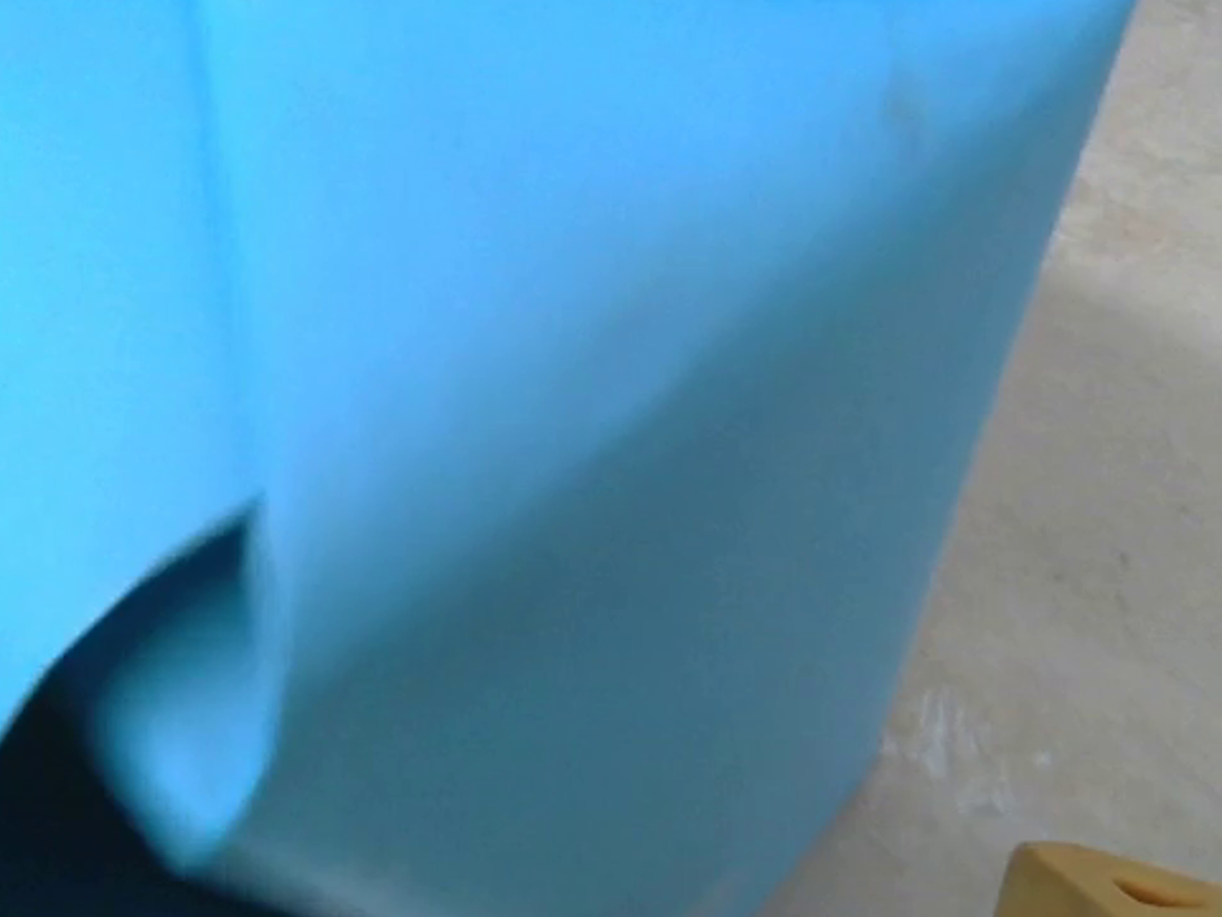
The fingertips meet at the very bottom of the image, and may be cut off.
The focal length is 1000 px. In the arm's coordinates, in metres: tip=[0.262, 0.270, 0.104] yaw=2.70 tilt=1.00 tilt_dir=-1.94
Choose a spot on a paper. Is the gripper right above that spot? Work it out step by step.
Paper: at (402, 377)
Where the gripper would land: (593, 890)
Gap right in the image ≈ 0.000 m
Gap up in the image ≈ 0.009 m
Image right, in the arm's axes = (cos(yaw), sin(yaw)) = (cos(2.70), sin(2.70)) = (-0.904, 0.427)
Image up, in the arm's axes = (-sin(yaw), cos(yaw)) = (-0.427, -0.904)
Move = gap right * image right + gap up * image up = 0.000 * (-0.904, 0.427) + 0.009 * (-0.427, -0.904) = (-0.004, -0.008) m
New position = tip + move = (0.262, 0.270) + (-0.004, -0.008) = (0.258, 0.262) m
Length of the move = sqrt((-0.004)^2 + (-0.008)^2) = 0.009 m
Lined up (within 0.02 m)? 0.009 < 0.02, so yes
